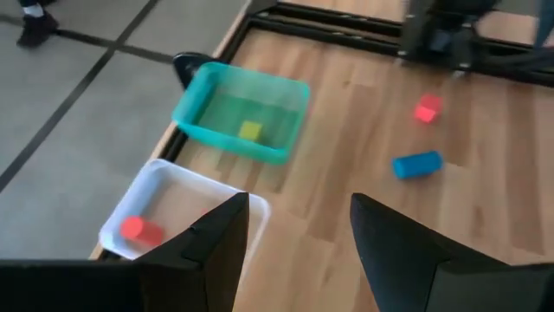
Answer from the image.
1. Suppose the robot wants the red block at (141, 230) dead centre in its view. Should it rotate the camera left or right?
left
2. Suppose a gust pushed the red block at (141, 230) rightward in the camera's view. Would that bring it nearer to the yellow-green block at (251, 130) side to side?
yes
